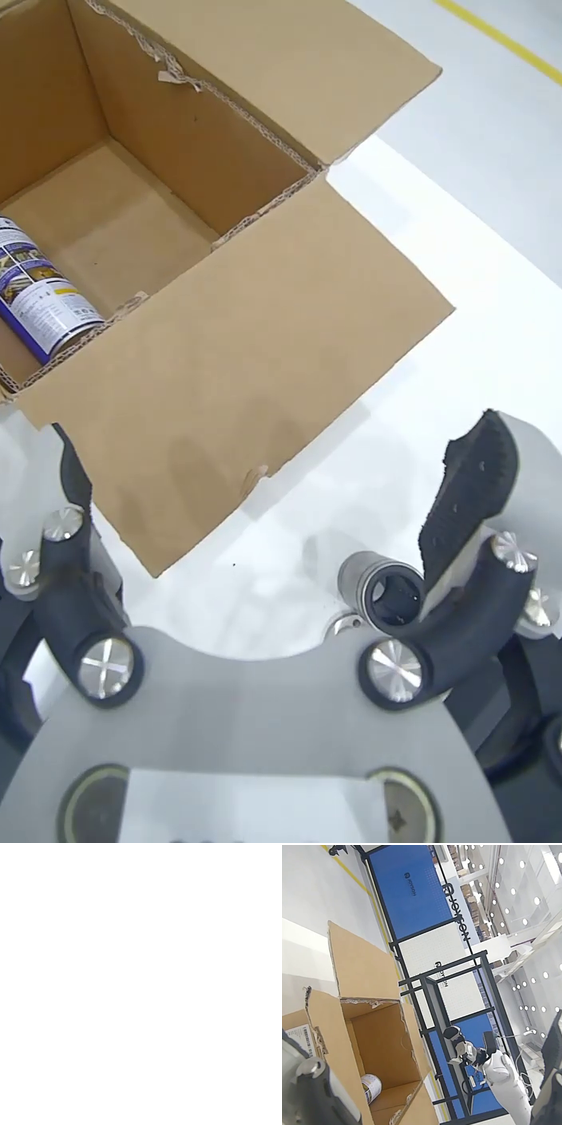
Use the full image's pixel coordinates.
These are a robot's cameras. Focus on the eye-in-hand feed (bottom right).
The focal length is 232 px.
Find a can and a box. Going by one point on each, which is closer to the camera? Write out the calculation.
Can: pixel (373, 1087), depth ≈ 53.9 cm
Box: pixel (375, 1033), depth ≈ 64.1 cm
Compare the depths: 53.9 < 64.1
Closer to the camera: can
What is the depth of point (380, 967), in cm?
53.2
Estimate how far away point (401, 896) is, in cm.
344.3
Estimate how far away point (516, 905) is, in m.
5.666
